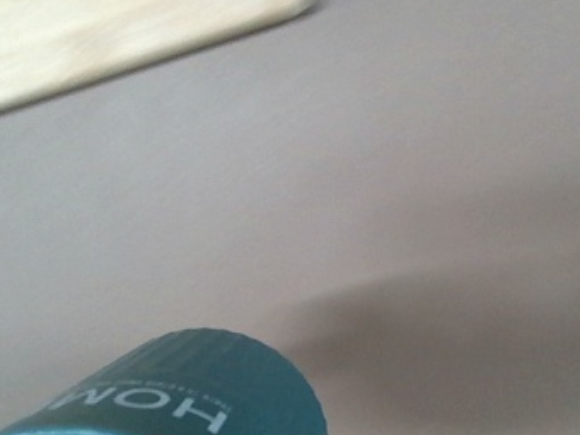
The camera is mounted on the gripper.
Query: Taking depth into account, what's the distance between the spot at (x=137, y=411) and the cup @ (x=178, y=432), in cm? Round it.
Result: 1 cm
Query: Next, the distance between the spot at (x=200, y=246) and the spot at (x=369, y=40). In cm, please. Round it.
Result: 12 cm
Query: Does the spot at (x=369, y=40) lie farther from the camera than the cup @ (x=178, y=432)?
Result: Yes
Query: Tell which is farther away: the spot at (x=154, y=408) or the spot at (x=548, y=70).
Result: The spot at (x=548, y=70)
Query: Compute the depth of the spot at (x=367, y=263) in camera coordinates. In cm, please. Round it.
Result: 31 cm
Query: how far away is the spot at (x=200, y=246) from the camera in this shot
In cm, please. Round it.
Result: 32 cm
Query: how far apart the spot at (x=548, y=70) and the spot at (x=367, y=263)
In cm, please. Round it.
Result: 12 cm
